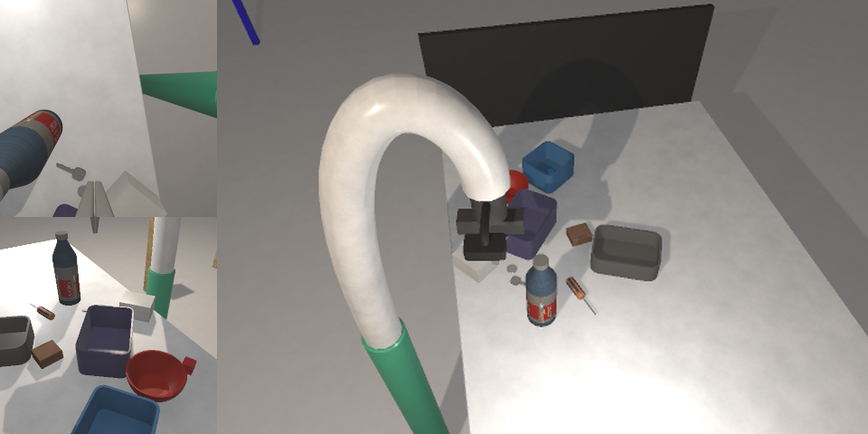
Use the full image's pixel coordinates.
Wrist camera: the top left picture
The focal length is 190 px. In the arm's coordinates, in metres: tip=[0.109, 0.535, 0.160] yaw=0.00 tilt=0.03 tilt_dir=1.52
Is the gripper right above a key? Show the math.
Key: at (74, 172)
Going straight down, the gripper lands at: (93, 126)
Offset right in the image ≈ -0.034 m
Offset up in the image ≈ -0.083 m
Image right, in the arm's axes = (cos(yaw), sin(yaw)) = (cos(0.00), sin(0.00)) = (1.000, 0.000)
Image up, in the arm's axes = (-sin(yaw), cos(yaw)) = (0.000, 1.000)
Move = offset right × image right + offset up × image up = -0.034 × (1.000, 0.000) + (-0.083) × (0.000, 1.000) = (-0.034, -0.083) m
New position = tip + move = (0.109, 0.535) + (-0.034, -0.083) = (0.075, 0.452) m
Length of the move = √((-0.034)² + (-0.083)²) = 0.090 m
Lined up (within 0.02 m)? 0.090 ≥ 0.02, so no
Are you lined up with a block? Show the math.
Block: at (134, 203)
Going straight down, the gripper lands at: (93, 126)
Offset right in the image ≈ 0.065 m
Offset up in the image ≈ -0.114 m
Image right, in the arm's axes = (cos(yaw), sin(yaw)) = (cos(0.00), sin(0.00)) = (1.000, 0.000)
Image up, in the arm's axes = (-sin(yaw), cos(yaw)) = (0.000, 1.000)
Move = offset right × image right + offset up × image up = 0.065 × (1.000, 0.000) + (-0.114) × (0.000, 1.000) = (0.065, -0.114) m
New position = tip + move = (0.109, 0.535) + (0.065, -0.114) = (0.174, 0.421) m
Length of the move = √(0.065² + (-0.114)²) = 0.131 m
Lined up (within 0.02 m)? 0.131 ≥ 0.02, so no
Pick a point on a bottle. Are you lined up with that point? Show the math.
Bottle: at (14, 158)
Going straight down, the gripper lands at: (93, 126)
Offset right in the image ≈ -0.074 m
Offset up in the image ≈ 0.013 m (as if seen from straight overhead; perspective puts the point's pixel below the landing spot)
Image right, in the arm's axes = (cos(yaw), sin(yaw)) = (cos(0.00), sin(0.00)) = (1.000, 0.000)
Image up, in the arm's axes = (-sin(yaw), cos(yaw)) = (0.000, 1.000)
Move = offset right × image right + offset up × image up = -0.074 × (1.000, 0.000) + 0.013 × (0.000, 1.000) = (-0.074, 0.013) m
New position = tip + move = (0.109, 0.535) + (-0.074, 0.013) = (0.035, 0.548) m
Length of the move = √((-0.074)² + 0.013²) = 0.075 m
Lined up (within 0.02 m)? 0.075 ≥ 0.02, so no
